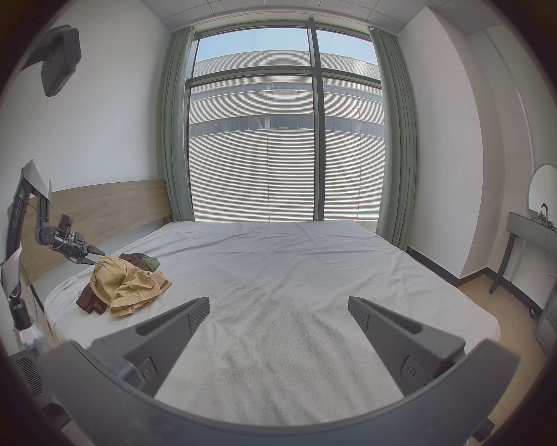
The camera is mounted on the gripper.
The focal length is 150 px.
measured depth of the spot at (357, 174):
1399 mm
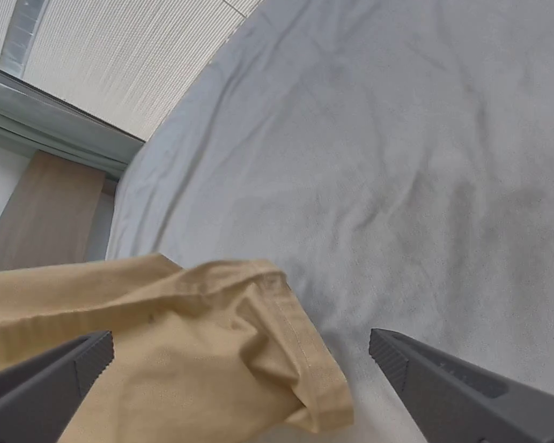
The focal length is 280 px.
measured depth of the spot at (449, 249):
226 mm
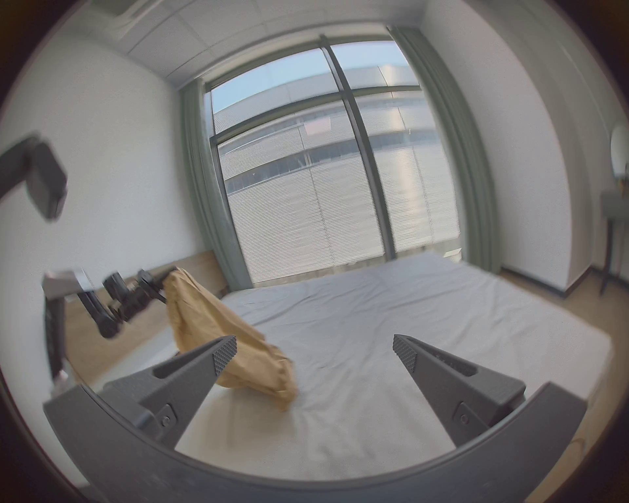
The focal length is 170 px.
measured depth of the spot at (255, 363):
342 mm
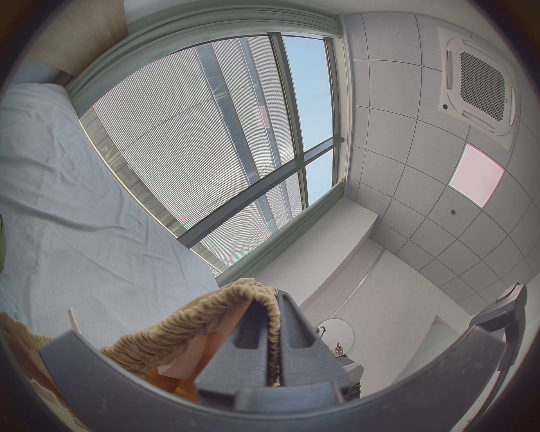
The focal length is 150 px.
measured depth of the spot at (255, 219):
1759 mm
